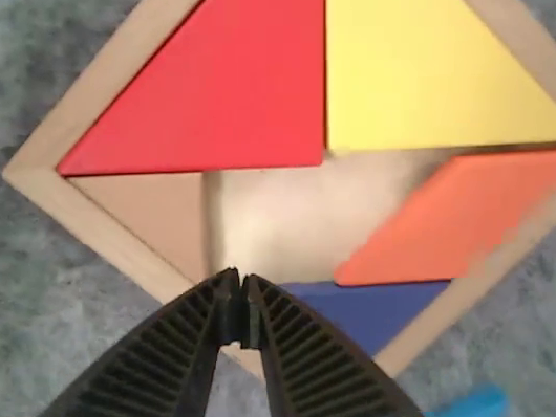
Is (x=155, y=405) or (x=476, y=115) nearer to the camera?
(x=155, y=405)

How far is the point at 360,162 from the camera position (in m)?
0.138

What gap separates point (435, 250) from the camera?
0.142m

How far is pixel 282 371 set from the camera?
0.093 meters

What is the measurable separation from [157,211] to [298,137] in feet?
0.148

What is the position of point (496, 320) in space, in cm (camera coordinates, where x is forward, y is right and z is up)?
(15.7, 7.0, -3.6)

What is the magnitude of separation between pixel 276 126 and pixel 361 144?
0.078 ft

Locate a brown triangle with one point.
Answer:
(156, 216)

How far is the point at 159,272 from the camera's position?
0.140m

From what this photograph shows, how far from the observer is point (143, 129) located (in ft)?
0.411

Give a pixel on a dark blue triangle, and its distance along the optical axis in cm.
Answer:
(371, 310), 14.5 cm

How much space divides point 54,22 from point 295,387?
0.112m

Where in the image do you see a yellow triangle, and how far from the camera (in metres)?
(424, 64), 0.128 metres

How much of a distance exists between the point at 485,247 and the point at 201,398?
9.2 centimetres

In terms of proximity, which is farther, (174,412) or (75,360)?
(75,360)

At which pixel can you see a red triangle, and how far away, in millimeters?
(236,85), 125 millimeters

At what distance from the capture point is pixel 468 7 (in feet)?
0.417

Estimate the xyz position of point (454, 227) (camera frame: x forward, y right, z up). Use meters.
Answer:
(0.140, 0.051, -0.006)

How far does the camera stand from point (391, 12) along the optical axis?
0.408ft

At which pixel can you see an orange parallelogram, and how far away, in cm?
[466, 216], 14.0 cm

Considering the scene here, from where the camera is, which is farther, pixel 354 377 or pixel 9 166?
pixel 9 166

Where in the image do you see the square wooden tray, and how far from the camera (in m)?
(89, 222), 0.134 m

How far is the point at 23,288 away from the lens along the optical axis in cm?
14.1
